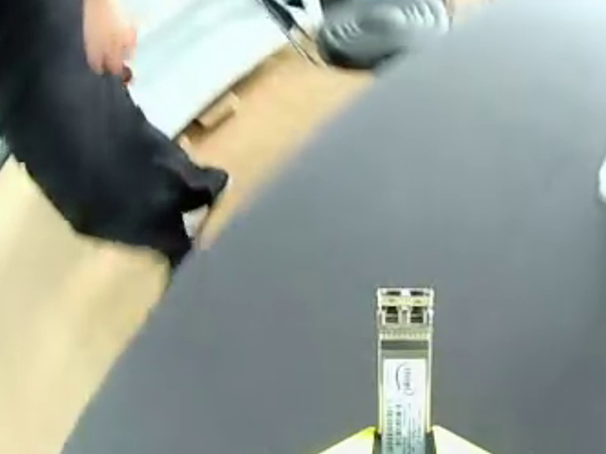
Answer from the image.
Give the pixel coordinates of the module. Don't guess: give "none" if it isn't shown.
[404, 349]
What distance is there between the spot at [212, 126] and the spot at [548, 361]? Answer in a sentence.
They're about 151.5 cm apart.
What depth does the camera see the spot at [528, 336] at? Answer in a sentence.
It's 20.8 cm away.
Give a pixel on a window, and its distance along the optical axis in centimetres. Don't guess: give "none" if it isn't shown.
none
